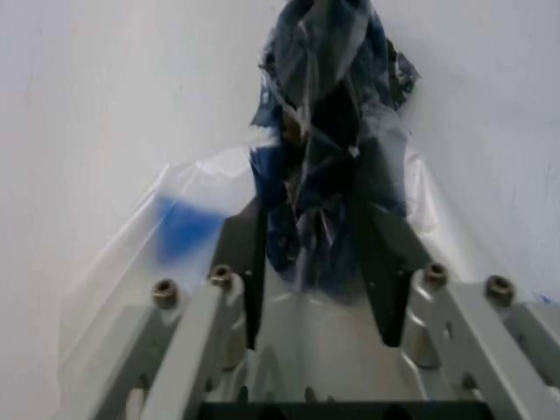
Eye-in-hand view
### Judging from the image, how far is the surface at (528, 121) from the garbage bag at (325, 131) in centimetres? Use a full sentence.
Taking depth into account, the surface at (528, 121) and the garbage bag at (325, 131) are 10.4 cm apart.

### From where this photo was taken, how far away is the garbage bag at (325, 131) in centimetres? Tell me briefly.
The garbage bag at (325, 131) sits 11.4 cm from the camera.

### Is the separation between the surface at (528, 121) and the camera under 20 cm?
yes

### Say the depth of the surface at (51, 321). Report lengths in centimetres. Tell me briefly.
The scene depth at the surface at (51, 321) is 25.4 cm.

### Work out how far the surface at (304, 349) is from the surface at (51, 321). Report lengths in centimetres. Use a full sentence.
Taking depth into account, the surface at (304, 349) and the surface at (51, 321) are 24.7 cm apart.

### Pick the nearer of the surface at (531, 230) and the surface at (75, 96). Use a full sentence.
The surface at (531, 230) and the surface at (75, 96) differ in depth, and the closer of them is the surface at (531, 230).

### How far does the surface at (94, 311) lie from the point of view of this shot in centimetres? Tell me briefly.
The scene depth at the surface at (94, 311) is 23.5 cm.

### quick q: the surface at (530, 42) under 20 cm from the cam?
yes

